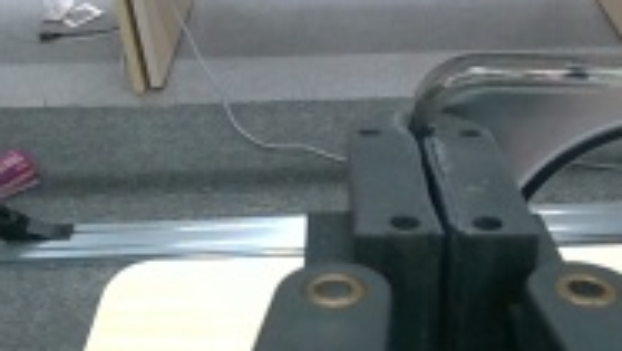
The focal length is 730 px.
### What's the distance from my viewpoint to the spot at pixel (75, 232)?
approximately 1.36 meters

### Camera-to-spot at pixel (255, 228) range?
approximately 1.34 meters

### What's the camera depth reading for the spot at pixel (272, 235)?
approximately 1.32 meters

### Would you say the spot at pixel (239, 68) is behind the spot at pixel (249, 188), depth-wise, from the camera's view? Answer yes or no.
yes

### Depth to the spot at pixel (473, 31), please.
approximately 1.89 meters

